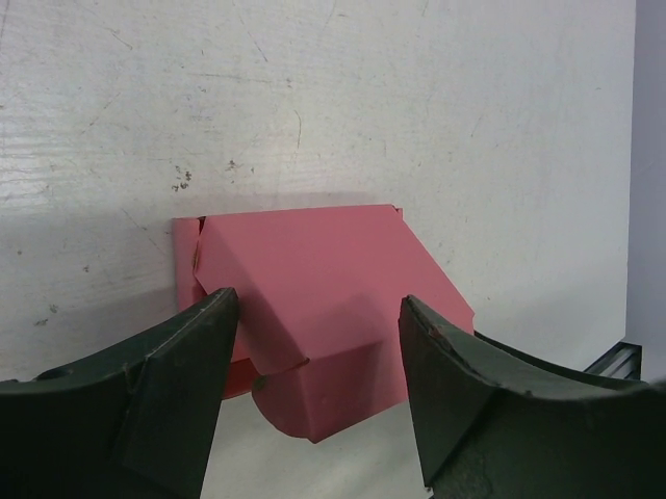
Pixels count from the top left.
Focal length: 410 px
Point column 468, row 216 is how far from the camera in m? No need to be exact. Digits only.
0.34
what's the real distance the flat white table seen at column 437, row 104 to point column 439, row 238
Answer in m. No need to be exact. Digits only.
0.10
Tell me if point column 439, row 238 is farther away than point column 128, row 418.
yes
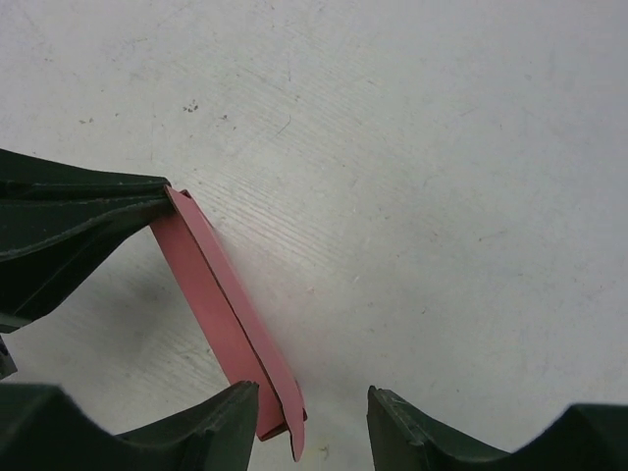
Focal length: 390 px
The paper box seen at column 221, row 303 is how far from the camera in m? No need to be exact. Digits only.
0.18
what's the real distance the paper box seen at column 221, row 303 to point column 400, row 150
Answer in m. No need to be exact. Digits only.
0.18
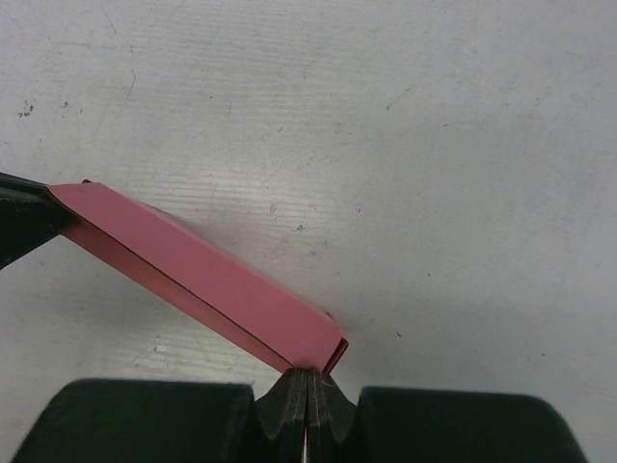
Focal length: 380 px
The box seen at column 207, row 275 is how far from the camera in m? No need to be exact. Digits only.
0.15
what's the real distance point column 268, row 110 to the box seen at column 207, row 275
Answer in m. No need to be exact. Digits only.
0.13
